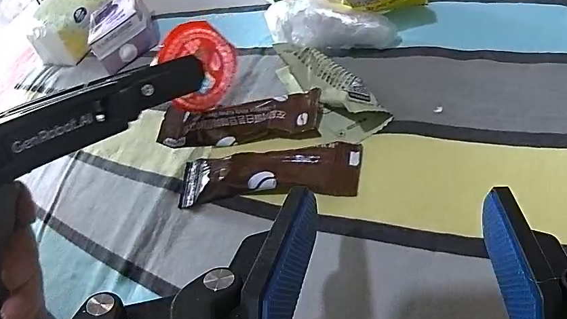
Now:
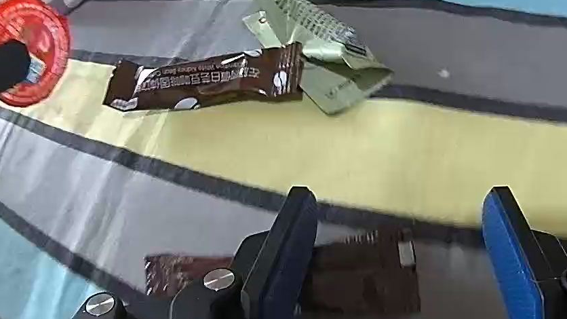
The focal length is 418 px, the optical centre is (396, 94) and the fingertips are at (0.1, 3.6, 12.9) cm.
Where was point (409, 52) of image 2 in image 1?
[409, 94]
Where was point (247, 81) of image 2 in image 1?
[275, 121]
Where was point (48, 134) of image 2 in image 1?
[107, 167]
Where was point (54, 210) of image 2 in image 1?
[111, 227]
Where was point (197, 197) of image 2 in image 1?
[231, 215]
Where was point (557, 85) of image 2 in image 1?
[540, 113]
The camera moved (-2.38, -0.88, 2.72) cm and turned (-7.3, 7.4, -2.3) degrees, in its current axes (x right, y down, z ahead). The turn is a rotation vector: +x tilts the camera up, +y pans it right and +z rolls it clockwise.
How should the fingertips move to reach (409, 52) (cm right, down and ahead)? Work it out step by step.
In image 1: (409, 94)
Lens distortion: small
Without the rotation = (409, 94) rotated by (7.3, -7.4, 2.3) degrees = (356, 40)
Parallax in x = 356 - 409 = -53 px
Pixels from centre = 356 - 396 = -40 px
Depth = (focal length * move right - pixels from centre * move ahead) / parallax = (418 * (-2.38) - (-40) * 2.72) / (-53) = (-994.84 - (-108.8)) / (-53) = -886.04 / (-53) = 16.7 cm
Right of the camera = (x - centre x) * depth / focal length = (409 - 396) * 16.7 / 418 = 0.5 cm
Down from the camera = (y - centre y) * depth / focal length = (52 - 94) * 16.7 / 418 = -1.7 cm
From the fingertips = (right, down, depth) - fingertips = (0.5, -1.7, 16.7) - (0.1, 3.6, 12.9) = (0.4, -5.3, 3.8) cm
Between the fingers? no
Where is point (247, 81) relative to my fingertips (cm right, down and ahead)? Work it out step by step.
In image 1: (275, 121)
Lens distortion: small
Without the rotation = (275, 121) rotated by (7.3, -7.4, 2.3) degrees = (214, 61)
Parallax in x = 214 - 247 = -33 px
Pixels from centre = 214 - 396 = -182 px
Depth = (focal length * move right - pixels from centre * move ahead) / parallax = (418 * (-2.38) - (-182) * 2.72) / (-33) = (-994.84 - (-495.04)) / (-33) = -499.8 / (-33) = 15.1 cm
Right of the camera: about -5.7 cm
Down from the camera: about -0.5 cm
From the fingertips = (right, down, depth) - fingertips = (-5.7, -0.5, 15.1) - (0.1, 3.6, 12.9) = (-5.8, -4.1, 2.2) cm
Between the fingers? no
